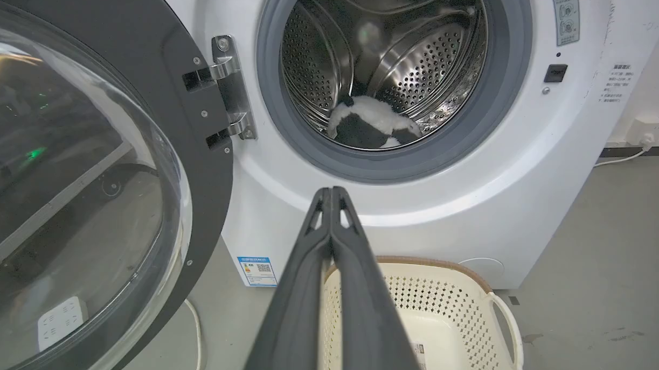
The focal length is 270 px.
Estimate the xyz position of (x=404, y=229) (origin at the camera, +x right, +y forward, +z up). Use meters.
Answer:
(0.133, 0.472, -0.079)

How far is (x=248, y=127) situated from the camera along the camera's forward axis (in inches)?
15.15

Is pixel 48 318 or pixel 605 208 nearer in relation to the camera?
pixel 48 318

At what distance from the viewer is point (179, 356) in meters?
0.544

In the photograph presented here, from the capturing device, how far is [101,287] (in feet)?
0.938

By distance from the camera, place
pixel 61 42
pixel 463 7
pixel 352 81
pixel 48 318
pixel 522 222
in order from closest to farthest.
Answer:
1. pixel 61 42
2. pixel 48 318
3. pixel 522 222
4. pixel 463 7
5. pixel 352 81

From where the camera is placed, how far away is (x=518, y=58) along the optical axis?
11.92 inches

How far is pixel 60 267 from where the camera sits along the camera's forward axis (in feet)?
0.853

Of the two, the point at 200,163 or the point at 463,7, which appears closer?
the point at 200,163

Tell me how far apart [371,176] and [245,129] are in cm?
21.0

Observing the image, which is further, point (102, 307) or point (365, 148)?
point (365, 148)

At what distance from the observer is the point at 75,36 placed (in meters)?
0.192

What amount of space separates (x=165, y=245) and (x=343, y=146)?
327mm

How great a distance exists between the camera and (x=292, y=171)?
437 mm

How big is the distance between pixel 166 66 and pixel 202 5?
0.098 m

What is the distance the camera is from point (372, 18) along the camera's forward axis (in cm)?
60.0

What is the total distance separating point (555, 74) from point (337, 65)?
481mm

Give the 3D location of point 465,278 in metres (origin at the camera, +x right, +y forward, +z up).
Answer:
(0.249, 0.483, -0.172)

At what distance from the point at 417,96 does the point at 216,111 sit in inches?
22.20

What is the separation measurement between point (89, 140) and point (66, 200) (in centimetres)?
6.9

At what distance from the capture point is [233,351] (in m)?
0.545

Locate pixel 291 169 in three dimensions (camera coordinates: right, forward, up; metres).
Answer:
(-0.063, 0.434, 0.025)

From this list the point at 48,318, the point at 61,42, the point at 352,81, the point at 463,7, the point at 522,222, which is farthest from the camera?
the point at 352,81
